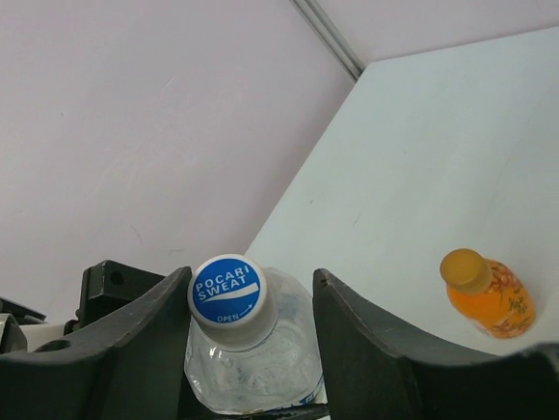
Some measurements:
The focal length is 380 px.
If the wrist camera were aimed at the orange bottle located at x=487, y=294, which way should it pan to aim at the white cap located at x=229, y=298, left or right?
left
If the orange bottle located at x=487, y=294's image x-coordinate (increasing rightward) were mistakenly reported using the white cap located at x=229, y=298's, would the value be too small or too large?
too small
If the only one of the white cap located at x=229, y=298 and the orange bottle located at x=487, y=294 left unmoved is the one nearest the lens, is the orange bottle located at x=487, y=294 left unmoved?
no
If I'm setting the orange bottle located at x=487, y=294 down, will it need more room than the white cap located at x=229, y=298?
yes
